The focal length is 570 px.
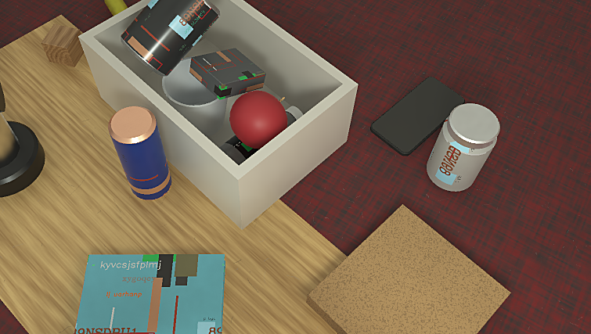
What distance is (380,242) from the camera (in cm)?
69.0

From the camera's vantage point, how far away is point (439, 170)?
2.426ft

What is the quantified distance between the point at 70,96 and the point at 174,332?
0.396 metres

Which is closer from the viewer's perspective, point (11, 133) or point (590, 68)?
point (11, 133)

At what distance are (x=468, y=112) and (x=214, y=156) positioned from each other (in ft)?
1.024

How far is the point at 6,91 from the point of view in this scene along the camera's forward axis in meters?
0.827

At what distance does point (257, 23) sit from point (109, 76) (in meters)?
0.205

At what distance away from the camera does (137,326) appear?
2.064 feet

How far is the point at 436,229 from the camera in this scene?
2.406 feet

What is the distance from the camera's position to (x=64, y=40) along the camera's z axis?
0.831 metres

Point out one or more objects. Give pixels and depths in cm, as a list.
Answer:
- can [169, 26]: 68.2 cm
- box [407, 293]: 65.5 cm
- phone [416, 116]: 82.4 cm

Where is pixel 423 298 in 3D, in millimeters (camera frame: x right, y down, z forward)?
(146, 151, 653)

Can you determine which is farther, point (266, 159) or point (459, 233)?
point (459, 233)

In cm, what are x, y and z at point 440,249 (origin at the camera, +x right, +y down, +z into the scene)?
(17.5, 9.9, 68.8)

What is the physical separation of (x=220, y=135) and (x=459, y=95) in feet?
1.178

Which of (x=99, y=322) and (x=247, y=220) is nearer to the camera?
(x=99, y=322)

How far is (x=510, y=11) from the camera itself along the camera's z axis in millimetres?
968

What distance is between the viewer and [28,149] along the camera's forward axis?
2.404 ft
